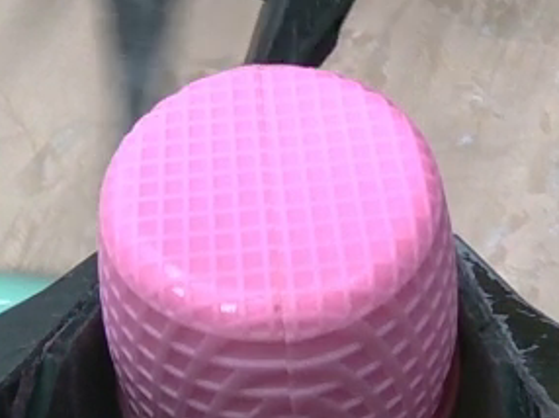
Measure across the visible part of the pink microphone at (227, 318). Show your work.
Physical size: about 4.2 cm
Endpoints: (104, 318), (456, 318)
Apparent size = 456 - 104 = 352 px
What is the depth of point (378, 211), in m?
0.093
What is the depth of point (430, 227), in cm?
9.4
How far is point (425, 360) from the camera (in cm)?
9.8
